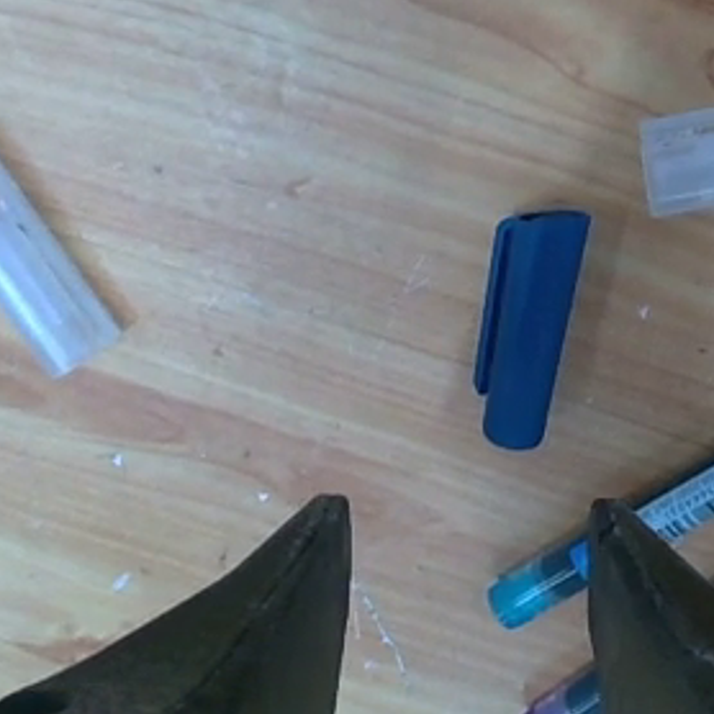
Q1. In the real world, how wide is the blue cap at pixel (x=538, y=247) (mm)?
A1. about 14 mm

